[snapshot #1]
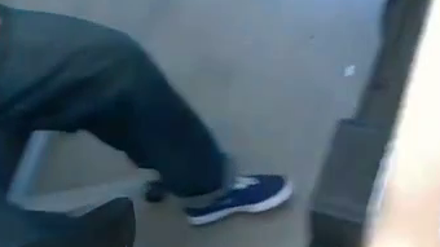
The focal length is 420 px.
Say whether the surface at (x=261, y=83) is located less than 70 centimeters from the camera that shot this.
no

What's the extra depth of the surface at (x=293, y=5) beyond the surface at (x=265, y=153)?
Roughly 20.4 centimeters farther from the camera.

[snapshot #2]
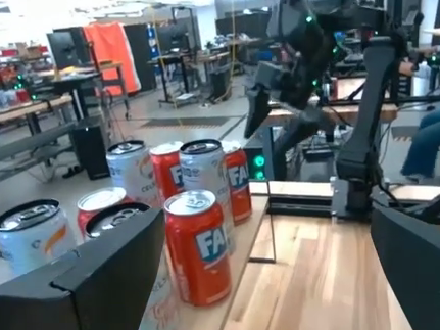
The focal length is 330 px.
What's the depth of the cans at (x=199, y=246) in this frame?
Somewhere near 33.8 centimeters.

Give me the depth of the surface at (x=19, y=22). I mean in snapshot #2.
Maybe 450.3 centimeters.

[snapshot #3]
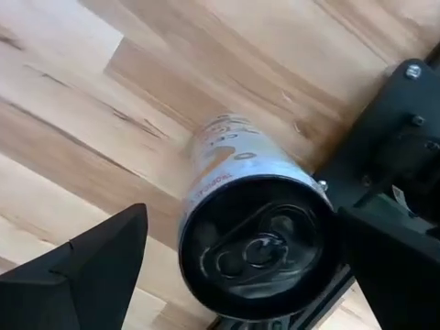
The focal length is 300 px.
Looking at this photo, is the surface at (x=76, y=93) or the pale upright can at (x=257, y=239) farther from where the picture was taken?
That would be the surface at (x=76, y=93).

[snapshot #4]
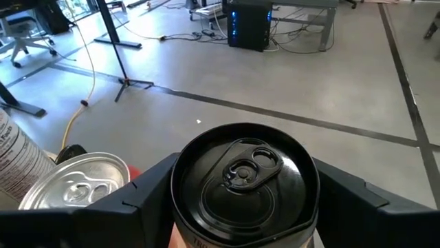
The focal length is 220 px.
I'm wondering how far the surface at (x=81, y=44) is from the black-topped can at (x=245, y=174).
~359.7 centimeters

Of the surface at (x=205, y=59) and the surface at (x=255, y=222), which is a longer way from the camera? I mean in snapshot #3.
The surface at (x=205, y=59).

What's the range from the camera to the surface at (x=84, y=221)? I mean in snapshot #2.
37.3 centimeters from the camera.

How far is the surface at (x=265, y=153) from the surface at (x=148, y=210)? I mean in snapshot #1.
Looks like 31.5 centimeters.

